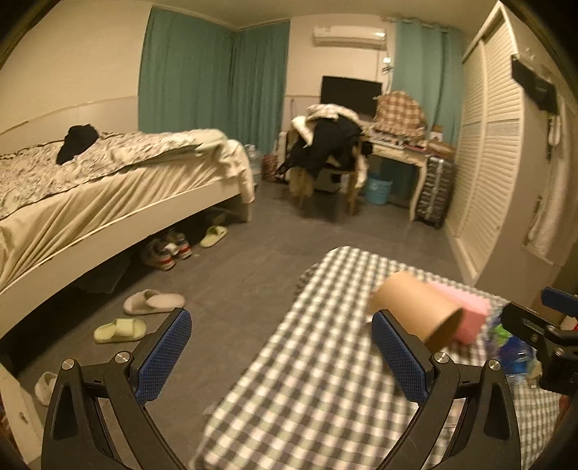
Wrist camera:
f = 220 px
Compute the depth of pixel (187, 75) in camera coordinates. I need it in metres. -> Roughly 2.08 m.
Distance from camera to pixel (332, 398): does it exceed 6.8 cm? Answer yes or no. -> Yes.
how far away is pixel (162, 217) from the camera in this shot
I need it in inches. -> Roughly 38 in.
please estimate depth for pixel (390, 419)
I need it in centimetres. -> Roughly 14 cm.
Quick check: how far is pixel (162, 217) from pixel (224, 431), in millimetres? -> Roughly 1032 mm.
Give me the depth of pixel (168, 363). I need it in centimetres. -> Roughly 8 cm.
